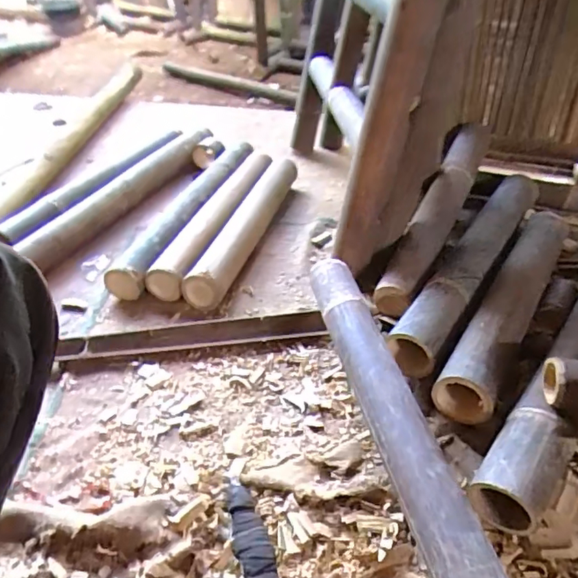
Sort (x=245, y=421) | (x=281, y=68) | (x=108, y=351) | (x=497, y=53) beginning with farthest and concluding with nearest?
1. (x=281, y=68)
2. (x=497, y=53)
3. (x=108, y=351)
4. (x=245, y=421)

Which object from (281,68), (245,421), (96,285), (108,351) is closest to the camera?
(245,421)

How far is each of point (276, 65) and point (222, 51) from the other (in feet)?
0.945

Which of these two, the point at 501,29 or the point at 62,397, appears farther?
the point at 501,29

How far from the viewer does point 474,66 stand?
118.3cm

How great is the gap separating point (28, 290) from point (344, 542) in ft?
1.413

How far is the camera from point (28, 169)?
126.9cm

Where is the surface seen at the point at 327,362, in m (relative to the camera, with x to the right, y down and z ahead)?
(0.059, 0.115, 0.826)

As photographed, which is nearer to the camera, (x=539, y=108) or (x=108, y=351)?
(x=108, y=351)

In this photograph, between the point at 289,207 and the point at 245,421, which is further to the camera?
the point at 289,207

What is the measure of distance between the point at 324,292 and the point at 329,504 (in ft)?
0.961

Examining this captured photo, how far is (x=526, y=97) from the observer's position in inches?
47.10

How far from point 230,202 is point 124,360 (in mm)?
469

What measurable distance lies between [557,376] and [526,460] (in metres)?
0.104

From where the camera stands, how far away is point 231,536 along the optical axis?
605mm

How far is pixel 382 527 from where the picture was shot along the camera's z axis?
0.612 meters

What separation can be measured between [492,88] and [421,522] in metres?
1.030

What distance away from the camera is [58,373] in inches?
32.01

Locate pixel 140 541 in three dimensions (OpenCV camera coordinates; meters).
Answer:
(-0.168, 0.286, 0.601)

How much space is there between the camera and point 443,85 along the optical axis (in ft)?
2.518

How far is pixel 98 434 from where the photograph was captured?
2.401 feet

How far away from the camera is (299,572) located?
58.5cm

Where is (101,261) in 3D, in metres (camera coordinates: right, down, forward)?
(-0.365, -0.053, 1.038)
